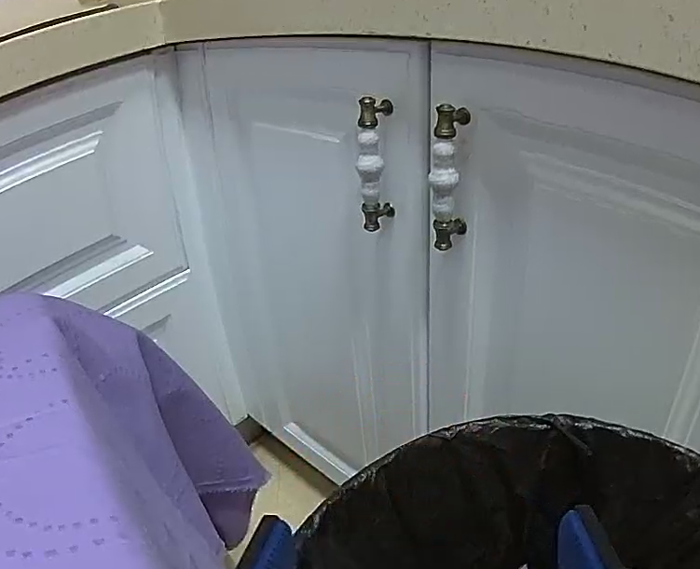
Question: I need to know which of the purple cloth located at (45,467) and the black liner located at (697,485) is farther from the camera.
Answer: the black liner

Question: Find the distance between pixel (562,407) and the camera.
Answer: 0.449 metres, roughly.

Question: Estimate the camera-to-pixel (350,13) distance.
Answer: Looks like 0.416 metres.

